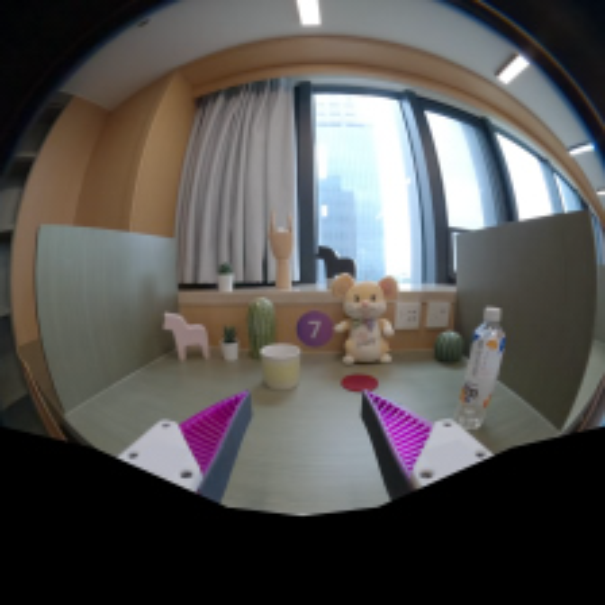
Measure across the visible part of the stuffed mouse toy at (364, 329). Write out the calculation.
Physical size: about 22.0 cm
Edge pixels: (364, 282), (364, 360)
Apparent size = 360 - 282 = 78 px
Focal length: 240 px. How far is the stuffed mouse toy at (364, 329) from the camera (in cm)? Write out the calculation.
Depth = focal length * physical size / apparent size = 240 * 22.0 / 78 = 67.7 cm
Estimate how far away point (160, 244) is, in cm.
66.9
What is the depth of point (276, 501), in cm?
20.5
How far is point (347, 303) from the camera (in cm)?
66.0
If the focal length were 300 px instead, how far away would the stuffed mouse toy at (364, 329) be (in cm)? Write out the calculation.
Depth = focal length * physical size / apparent size = 300 * 22.0 / 78 = 84.6 cm
